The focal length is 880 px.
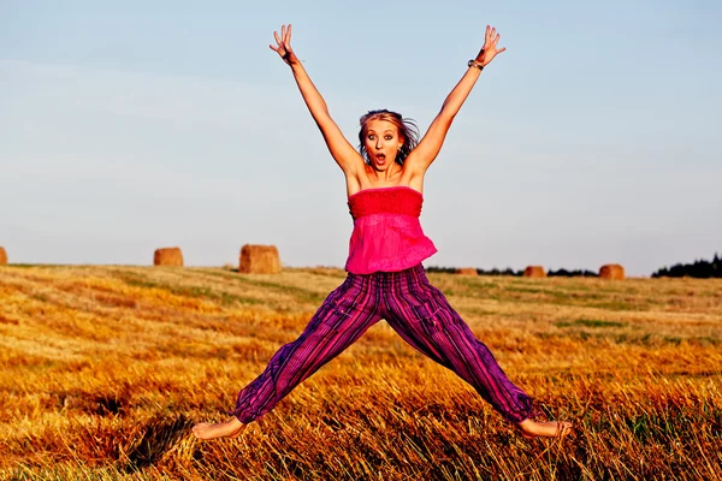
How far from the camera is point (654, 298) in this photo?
28.9m

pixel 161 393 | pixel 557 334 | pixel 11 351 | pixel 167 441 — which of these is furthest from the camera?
pixel 557 334

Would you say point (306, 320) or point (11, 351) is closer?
point (11, 351)

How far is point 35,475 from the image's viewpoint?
506 centimetres

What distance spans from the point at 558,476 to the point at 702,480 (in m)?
0.67

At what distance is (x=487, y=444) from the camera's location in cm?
438

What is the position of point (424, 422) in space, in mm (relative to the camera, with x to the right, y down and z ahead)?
(380, 1097, 5277)

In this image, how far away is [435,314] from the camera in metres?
4.24

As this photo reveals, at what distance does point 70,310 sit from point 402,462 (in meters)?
17.1

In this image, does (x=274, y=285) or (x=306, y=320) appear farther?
(x=274, y=285)

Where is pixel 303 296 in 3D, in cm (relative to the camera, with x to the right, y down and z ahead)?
(-176, 172, 2702)

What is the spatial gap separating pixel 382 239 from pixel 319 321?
20.0 inches

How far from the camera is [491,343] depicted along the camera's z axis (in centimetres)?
1656

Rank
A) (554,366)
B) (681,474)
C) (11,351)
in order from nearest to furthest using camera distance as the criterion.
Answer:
(681,474) < (554,366) < (11,351)

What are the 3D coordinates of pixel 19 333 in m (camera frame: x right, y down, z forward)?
(-6.80, 1.86, 17.48)

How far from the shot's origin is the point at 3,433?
24.1 feet

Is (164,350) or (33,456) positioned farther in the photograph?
(164,350)

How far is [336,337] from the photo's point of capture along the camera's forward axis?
14.1 feet

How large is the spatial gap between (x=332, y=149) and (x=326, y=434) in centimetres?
184

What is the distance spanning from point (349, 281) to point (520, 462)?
1.22 metres

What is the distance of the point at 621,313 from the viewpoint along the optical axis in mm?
24328

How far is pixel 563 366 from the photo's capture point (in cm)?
1241

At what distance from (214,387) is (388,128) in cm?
503
